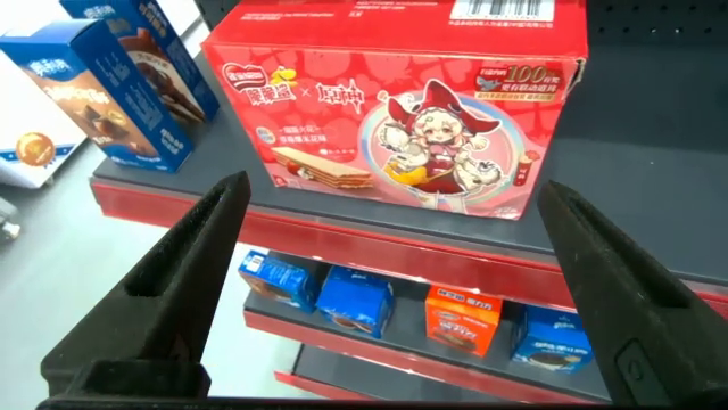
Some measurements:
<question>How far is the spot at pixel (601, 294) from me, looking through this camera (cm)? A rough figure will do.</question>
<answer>The spot at pixel (601, 294) appears at a camera distance of 9 centimeters.</answer>
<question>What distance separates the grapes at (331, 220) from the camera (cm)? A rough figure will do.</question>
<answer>I don't see the grapes anywhere in the frame.</answer>
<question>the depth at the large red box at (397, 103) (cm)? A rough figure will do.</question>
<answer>The depth of the large red box at (397, 103) is 23 centimeters.</answer>
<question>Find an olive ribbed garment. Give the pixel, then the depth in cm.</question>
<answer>I don't see any olive ribbed garment in this image.</answer>
